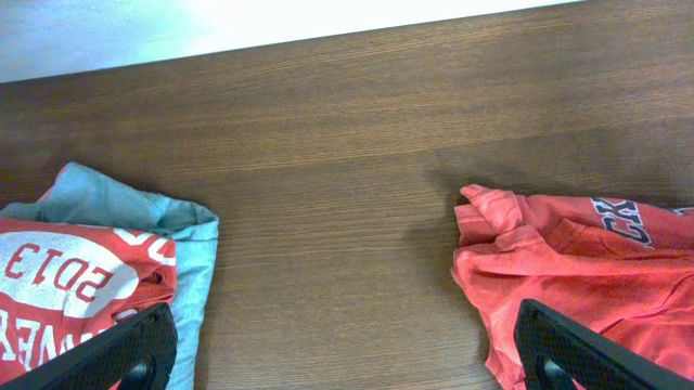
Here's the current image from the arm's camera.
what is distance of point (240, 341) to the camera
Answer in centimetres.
Maybe 37.9 cm.

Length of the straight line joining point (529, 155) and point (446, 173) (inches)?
approx 3.7 in

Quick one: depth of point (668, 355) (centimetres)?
Close to 33.0 cm.

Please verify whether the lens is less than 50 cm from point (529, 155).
Yep.

